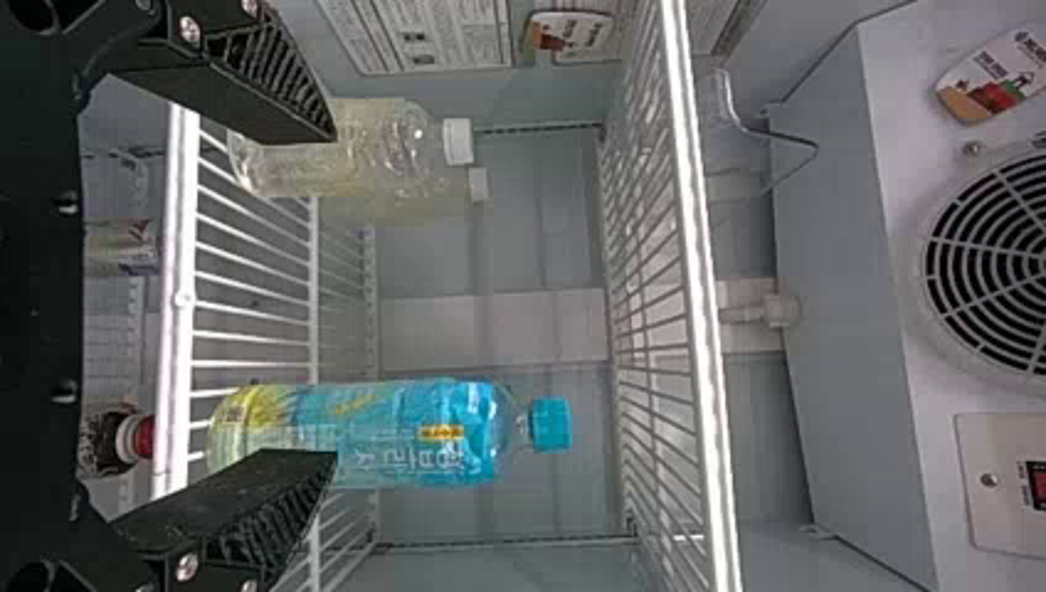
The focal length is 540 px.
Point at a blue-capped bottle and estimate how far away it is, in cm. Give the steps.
Pixel: (432, 432)
Endpoints: (210, 438), (570, 428)
Apparent size = √((570 - 210)² + (438 - 428)²) = 360 px
Physical size ≈ 20.3 cm
Distance from the camera = focal length × physical size / apparent size = 540 × 20.3 / 360 = 30.4 cm
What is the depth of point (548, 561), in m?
0.522
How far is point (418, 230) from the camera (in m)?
0.643
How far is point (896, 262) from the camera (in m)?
0.418
